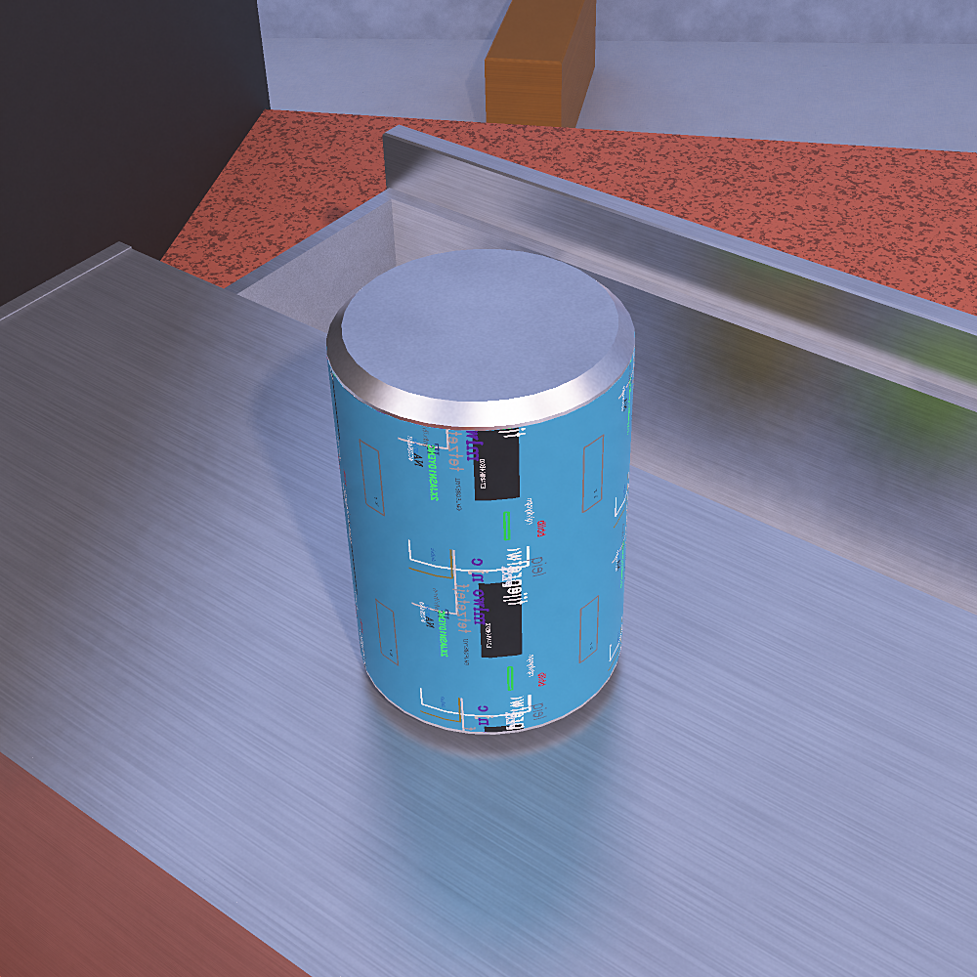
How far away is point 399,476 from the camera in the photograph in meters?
0.342

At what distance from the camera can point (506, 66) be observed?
2.563 metres

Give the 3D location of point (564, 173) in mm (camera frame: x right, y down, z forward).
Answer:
(51, -211, 989)

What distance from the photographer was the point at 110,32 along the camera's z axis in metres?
0.814

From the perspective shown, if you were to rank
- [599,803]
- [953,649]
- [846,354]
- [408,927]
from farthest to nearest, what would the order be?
[846,354], [953,649], [599,803], [408,927]

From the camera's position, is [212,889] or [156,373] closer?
[212,889]

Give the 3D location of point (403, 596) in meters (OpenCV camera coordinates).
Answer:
(-0.021, 0.027, 0.368)

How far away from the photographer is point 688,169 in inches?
38.92

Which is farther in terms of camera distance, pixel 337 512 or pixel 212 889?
pixel 337 512

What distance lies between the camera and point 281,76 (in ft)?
9.954

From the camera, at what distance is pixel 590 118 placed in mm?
2849

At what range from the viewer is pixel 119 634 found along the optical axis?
1.408 feet

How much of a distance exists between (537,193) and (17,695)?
34.3 cm

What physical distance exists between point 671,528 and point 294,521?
118mm

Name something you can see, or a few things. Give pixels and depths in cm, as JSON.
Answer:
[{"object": "can", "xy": [486, 484], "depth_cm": 33.6}]

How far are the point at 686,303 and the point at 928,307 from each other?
0.340 feet

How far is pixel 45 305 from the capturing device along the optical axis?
56.8 centimetres

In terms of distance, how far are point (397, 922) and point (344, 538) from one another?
0.461 ft
